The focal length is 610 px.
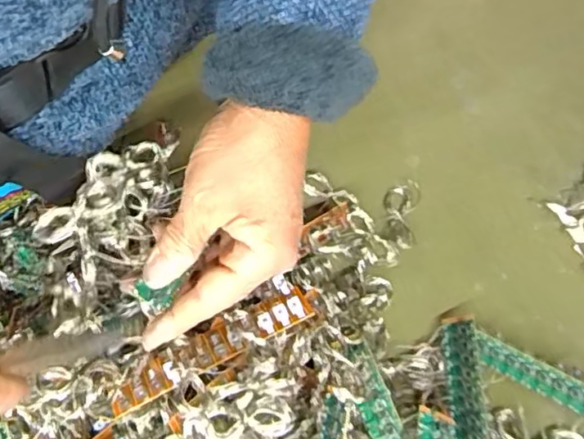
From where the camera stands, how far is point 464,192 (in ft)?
1.595

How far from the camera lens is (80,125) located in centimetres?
30.4

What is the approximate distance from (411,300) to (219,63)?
26.5 centimetres

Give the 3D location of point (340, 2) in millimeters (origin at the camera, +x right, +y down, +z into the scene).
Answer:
(22, -100, 280)

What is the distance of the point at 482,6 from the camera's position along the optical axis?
521 millimetres

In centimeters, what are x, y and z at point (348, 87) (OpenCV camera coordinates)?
(2.6, -6.3, 29.1)

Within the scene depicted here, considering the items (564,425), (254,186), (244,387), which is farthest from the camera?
(564,425)

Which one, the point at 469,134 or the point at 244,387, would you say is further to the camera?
the point at 469,134

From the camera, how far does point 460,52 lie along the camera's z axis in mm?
511

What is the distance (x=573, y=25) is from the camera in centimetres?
53.1

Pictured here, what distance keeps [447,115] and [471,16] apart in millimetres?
91

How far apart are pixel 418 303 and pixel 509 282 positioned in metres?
0.066

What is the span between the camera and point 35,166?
296 mm

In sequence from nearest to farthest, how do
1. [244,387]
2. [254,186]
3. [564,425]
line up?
[254,186] → [244,387] → [564,425]

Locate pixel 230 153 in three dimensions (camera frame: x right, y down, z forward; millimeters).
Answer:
(-29, -31, 285)

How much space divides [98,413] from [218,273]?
141mm

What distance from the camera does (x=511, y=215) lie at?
1.604 feet

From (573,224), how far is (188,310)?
1.041 feet

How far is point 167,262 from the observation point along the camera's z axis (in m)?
0.306

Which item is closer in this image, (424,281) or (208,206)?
(208,206)

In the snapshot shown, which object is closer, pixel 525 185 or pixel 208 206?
pixel 208 206

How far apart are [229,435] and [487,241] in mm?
248

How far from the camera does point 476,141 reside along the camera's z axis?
497 millimetres
